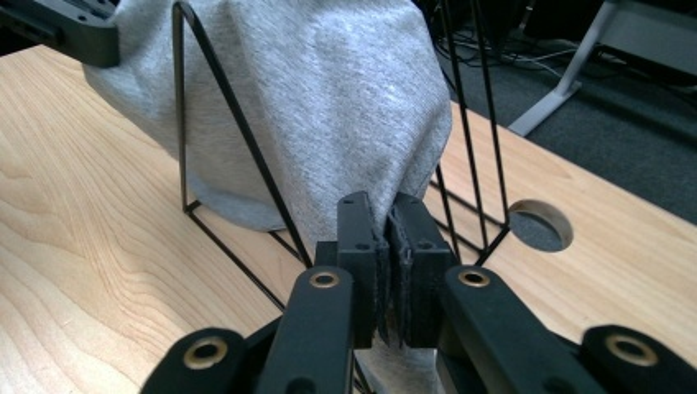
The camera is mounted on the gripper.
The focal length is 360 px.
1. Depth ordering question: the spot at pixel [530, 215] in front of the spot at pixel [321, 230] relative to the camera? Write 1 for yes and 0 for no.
0
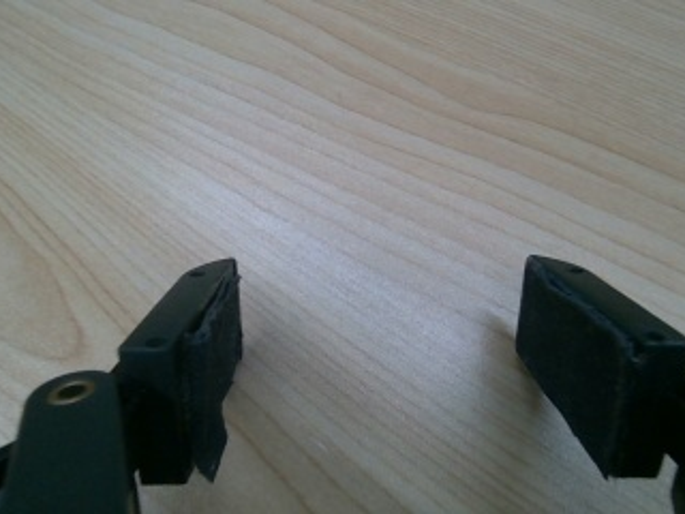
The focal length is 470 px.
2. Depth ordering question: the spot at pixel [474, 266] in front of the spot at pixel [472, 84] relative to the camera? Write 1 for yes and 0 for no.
1
